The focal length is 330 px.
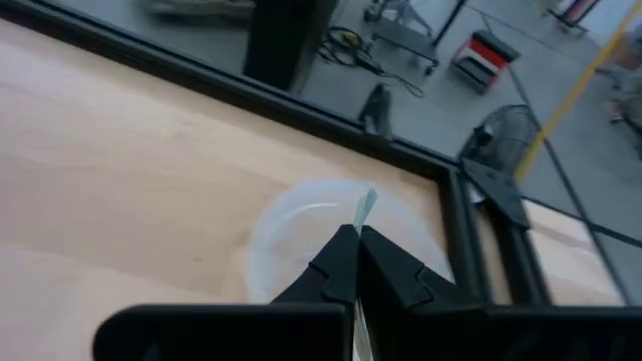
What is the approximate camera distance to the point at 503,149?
1237 millimetres

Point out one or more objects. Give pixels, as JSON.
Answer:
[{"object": "packet", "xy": [368, 201]}, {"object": "clear round bin", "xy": [300, 236]}]

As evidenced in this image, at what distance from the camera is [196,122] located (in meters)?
0.250

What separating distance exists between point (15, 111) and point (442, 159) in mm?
329

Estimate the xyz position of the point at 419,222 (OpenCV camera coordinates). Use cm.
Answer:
(8.1, 3.3, 27.0)

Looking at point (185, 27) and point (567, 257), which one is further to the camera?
point (185, 27)

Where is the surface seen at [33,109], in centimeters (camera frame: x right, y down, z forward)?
(-18.6, -4.7, 20.8)

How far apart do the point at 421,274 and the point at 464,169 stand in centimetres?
26.6

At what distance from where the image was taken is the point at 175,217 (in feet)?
0.647

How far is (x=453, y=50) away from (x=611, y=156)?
1.705m

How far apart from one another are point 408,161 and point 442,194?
43 millimetres

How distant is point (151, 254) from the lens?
0.587ft

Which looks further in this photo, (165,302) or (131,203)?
(131,203)

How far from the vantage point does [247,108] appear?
28.2 centimetres

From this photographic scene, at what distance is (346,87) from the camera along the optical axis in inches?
79.86

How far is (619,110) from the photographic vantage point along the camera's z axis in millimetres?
3584

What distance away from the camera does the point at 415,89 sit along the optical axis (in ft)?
7.724

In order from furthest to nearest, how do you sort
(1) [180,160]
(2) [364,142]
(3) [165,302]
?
(2) [364,142] > (1) [180,160] > (3) [165,302]
